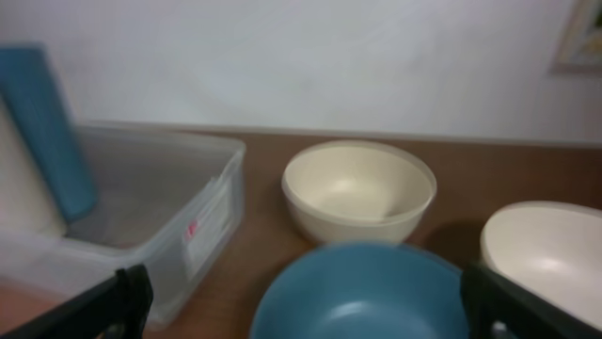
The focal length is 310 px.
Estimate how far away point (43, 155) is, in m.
0.345
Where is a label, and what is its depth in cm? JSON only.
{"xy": [208, 227], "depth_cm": 28.4}
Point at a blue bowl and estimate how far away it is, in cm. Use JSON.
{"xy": [367, 291], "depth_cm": 26.3}
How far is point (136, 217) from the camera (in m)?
0.394
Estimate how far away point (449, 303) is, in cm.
23.3
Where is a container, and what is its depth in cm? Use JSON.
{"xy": [360, 186], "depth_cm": 43.3}
